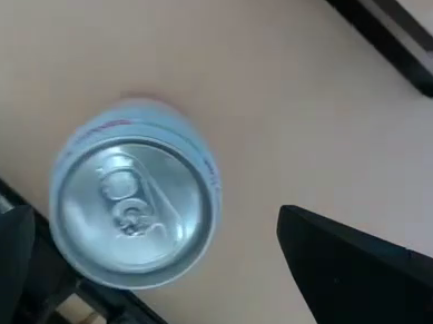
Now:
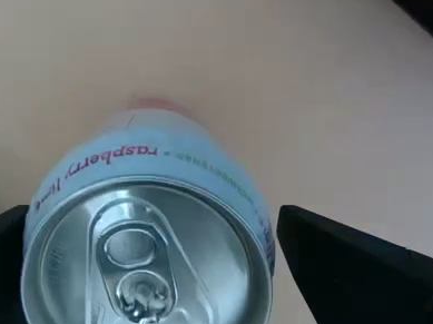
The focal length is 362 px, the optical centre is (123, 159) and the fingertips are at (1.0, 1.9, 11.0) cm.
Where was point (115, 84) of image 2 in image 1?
[113, 79]
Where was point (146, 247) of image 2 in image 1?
[133, 184]
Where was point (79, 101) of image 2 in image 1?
[85, 90]
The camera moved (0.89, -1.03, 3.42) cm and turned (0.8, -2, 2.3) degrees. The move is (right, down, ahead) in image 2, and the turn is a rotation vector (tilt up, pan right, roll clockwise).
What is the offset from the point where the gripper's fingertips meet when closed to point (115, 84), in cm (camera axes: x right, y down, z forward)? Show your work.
In image 1: (113, 79)
Lens distortion: small
Corrected for the turn = (113, 79) rotated by (-0.8, 2, -2.3) degrees = (123, 85)
Parallax in x = 123 - 115 = 8 px, too small to triangulate
Depth ≈ 18.3 cm
Right of the camera = (x - centre x) * depth / focal length = (115 - 123) * 18.3 / 362 = -0.4 cm
Down from the camera = (y - centre y) * depth / focal length = (84 - 159) * 18.3 / 362 = -3.8 cm
From the fingertips = (right, down, depth) - fingertips = (-0.4, -3.8, 18.3) - (1.0, 1.9, 11.0) = (-1.4, -5.7, 7.3) cm
Between the fingers? no
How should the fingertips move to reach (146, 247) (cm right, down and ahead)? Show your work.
In image 1: (133, 184)
Lens distortion: small
Corrected for the turn = (133, 184) rotated by (-0.8, 2, -2.3) degrees = (147, 188)
Parallax in y = 188 - 247 = -59 px
Pixels from centre = 188 - 159 = 29 px
Depth = (focal length * move down - pixels from centre * move ahead) / parallax = (362 * (-1.03) - 29 * 3.42) / (-59) = (-372.86 - 99.18) / (-59) = -472.04 / (-59) = 8.0 cm
Right of the camera = (x - centre x) * depth / focal length = (146 - 123) * 8.0 / 362 = 0.5 cm
Down from the camera = (y - centre y) * depth / focal length = (247 - 159) * 8.0 / 362 = 1.9 cm
From the fingertips = (right, down, depth) - fingertips = (0.5, 1.9, 8.0) - (1.0, 1.9, 11.0) = (-0.5, 0.0, -3.0) cm
Between the fingers? maybe
